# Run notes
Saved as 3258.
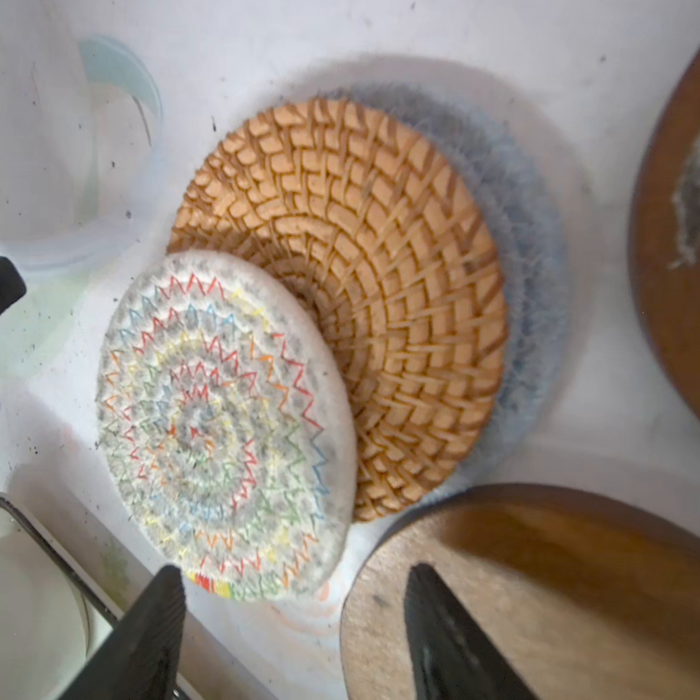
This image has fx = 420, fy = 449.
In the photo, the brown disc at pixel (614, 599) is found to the right of the gripper.
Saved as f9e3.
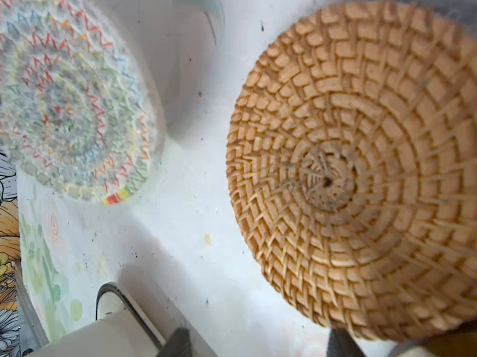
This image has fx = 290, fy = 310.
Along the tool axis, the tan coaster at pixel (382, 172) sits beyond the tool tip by 2.0cm.
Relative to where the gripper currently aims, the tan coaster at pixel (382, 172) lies 4.0cm to the right and 4.8cm up.
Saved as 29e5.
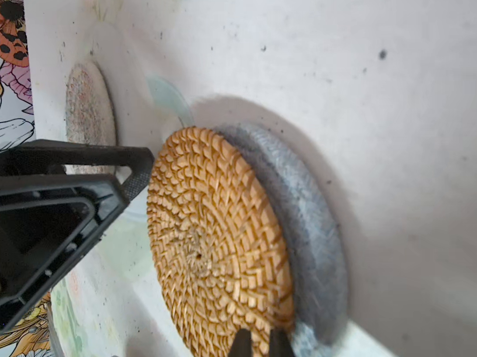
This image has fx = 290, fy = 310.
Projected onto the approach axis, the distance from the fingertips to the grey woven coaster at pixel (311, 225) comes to 1.8cm.
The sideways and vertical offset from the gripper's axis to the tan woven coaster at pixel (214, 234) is 1.7cm to the left and 1.3cm up.
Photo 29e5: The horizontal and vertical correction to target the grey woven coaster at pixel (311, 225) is 1.9cm to the right and 3.0cm up.
